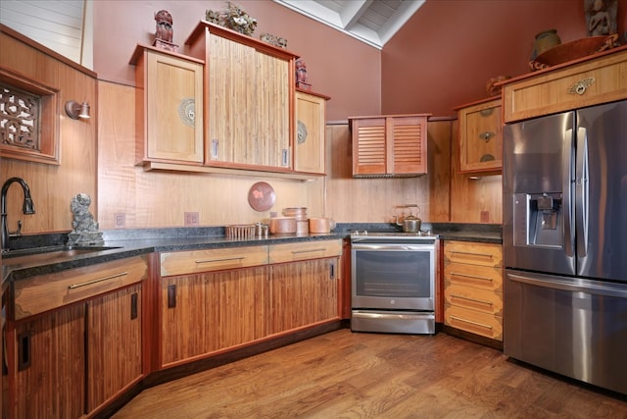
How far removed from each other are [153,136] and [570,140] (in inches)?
112

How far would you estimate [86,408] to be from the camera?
5.67 feet

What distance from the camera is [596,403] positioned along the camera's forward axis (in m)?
2.00

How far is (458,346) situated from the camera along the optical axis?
2820 millimetres

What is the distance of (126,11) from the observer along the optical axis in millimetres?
2697

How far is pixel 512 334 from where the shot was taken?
2531 millimetres

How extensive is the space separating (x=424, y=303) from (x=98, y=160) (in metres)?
2.91

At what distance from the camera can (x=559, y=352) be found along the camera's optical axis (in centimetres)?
226

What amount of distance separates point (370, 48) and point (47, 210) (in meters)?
3.97

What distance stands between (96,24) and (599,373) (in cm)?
420

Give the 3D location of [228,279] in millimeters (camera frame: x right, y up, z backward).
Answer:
(-616, -506, -2477)

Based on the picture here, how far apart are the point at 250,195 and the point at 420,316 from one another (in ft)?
6.30

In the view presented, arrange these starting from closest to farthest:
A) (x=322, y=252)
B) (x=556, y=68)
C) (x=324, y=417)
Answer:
(x=324, y=417), (x=556, y=68), (x=322, y=252)

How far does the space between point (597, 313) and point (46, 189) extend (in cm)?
357

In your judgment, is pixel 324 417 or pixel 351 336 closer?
pixel 324 417

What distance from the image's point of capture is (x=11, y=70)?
77.3 inches

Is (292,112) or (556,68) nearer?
(556,68)

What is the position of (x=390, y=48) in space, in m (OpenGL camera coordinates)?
(1.01, 2.11, -4.48)

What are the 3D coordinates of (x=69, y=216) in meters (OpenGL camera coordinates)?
(-1.68, -0.05, -2.34)

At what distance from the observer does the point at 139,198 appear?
107 inches

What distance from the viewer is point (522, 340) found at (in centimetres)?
247

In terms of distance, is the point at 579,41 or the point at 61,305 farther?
the point at 579,41

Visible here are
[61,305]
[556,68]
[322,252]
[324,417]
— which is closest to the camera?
[61,305]
